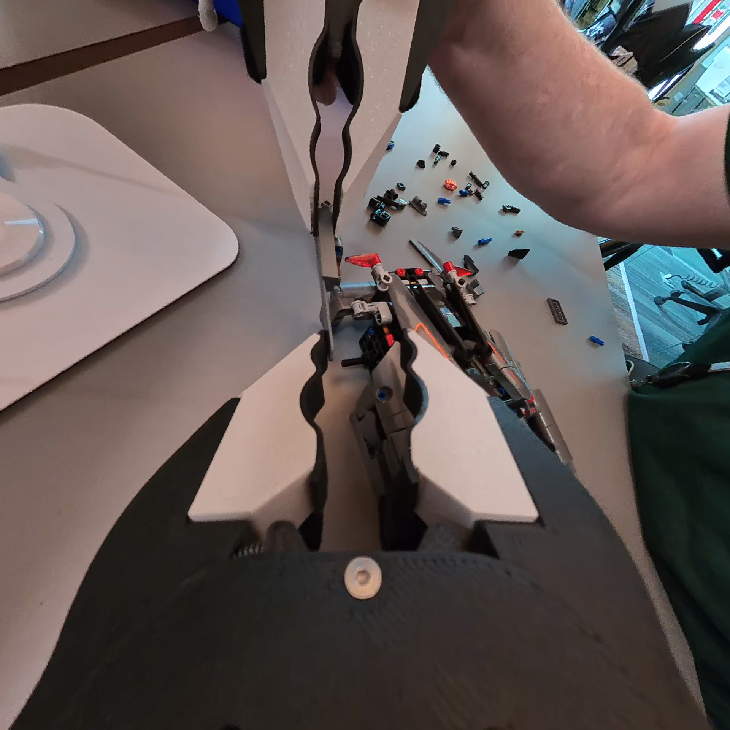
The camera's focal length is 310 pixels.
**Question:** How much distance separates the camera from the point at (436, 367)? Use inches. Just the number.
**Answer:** 4.2

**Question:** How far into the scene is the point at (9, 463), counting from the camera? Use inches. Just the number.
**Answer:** 5.0

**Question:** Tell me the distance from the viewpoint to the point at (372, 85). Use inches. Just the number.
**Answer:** 5.4

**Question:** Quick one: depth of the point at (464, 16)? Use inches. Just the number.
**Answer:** 7.9

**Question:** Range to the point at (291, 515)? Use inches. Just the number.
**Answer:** 2.7

